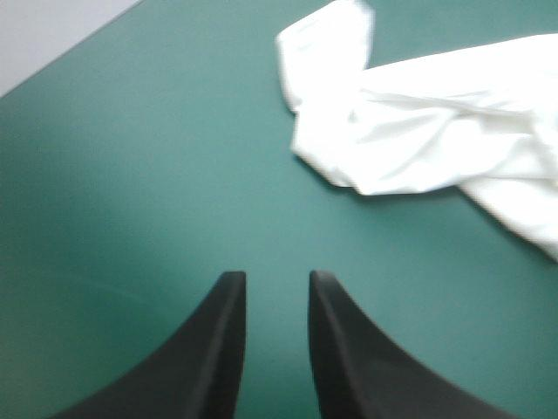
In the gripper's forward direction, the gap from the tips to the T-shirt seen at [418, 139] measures 28.9 centimetres.
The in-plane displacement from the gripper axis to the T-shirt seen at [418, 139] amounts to 13.4 centimetres to the right and 2.8 centimetres down.
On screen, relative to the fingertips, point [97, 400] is lower.
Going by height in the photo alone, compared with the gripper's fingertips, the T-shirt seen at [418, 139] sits higher.
